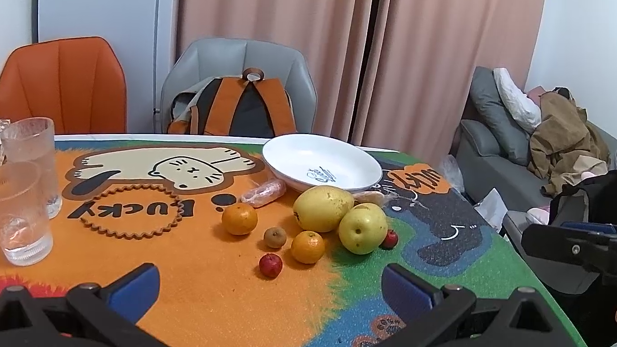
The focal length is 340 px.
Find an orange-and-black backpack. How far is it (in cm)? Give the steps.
Position in the image: (239, 107)
Opposite edges: (175, 99), (290, 104)
Apparent span = √((290 − 175)² + (104 − 99)²) = 115 px
True span ≈ 33.5 cm
Distance = focal length × true span / apparent span = 340 × 33.5 / 115 = 99.0 cm
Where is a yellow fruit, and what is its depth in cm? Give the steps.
Position in the image: (307, 246)
Opposite edges: (296, 259), (319, 235)
Apparent span = √((319 − 296)² + (259 − 235)²) = 33 px
True span ≈ 3.9 cm
Distance = focal length × true span / apparent span = 340 × 3.9 / 33 = 40.2 cm
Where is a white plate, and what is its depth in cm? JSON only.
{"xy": [304, 160], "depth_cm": 61.3}
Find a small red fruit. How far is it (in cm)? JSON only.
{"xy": [271, 264], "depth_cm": 36.1}
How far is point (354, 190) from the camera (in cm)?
48.0
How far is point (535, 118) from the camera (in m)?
1.669
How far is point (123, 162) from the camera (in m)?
0.547
